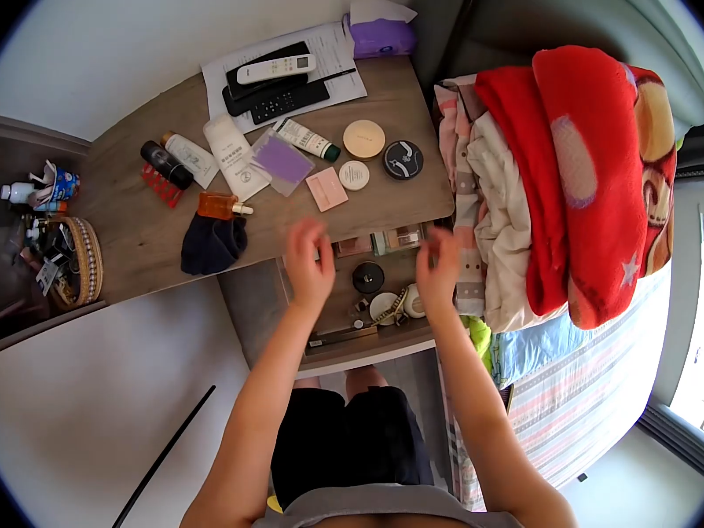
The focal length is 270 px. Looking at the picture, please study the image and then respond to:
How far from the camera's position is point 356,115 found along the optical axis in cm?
44.3

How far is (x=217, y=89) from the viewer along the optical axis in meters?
0.408

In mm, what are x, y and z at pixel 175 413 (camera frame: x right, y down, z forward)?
(-518, 435, 576)

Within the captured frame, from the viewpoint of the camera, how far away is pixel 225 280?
126.1 centimetres

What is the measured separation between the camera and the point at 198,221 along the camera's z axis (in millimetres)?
433

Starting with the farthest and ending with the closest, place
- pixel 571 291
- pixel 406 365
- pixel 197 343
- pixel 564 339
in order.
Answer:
1. pixel 406 365
2. pixel 197 343
3. pixel 564 339
4. pixel 571 291

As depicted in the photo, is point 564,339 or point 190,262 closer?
point 190,262

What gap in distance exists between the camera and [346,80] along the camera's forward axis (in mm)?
427

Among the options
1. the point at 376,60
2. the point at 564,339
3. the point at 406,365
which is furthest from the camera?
the point at 406,365

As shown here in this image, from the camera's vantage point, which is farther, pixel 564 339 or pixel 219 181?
pixel 564 339

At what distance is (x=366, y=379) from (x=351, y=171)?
0.602 m

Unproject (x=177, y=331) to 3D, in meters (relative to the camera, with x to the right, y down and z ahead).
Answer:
(-0.573, 0.219, 0.733)

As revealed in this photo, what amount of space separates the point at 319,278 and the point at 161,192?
1.247 feet

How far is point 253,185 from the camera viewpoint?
1.445ft

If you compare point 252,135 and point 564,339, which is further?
point 564,339

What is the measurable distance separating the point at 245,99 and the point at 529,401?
1325mm

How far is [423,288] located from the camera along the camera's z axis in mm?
399

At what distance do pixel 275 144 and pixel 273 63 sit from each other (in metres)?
0.165

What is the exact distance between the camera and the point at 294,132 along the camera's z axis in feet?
1.393

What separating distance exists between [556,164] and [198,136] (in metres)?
0.616

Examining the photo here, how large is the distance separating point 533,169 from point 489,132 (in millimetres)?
85

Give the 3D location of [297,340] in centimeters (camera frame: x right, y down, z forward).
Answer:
(-8.0, 11.1, 37.9)

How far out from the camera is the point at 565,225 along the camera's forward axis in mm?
304
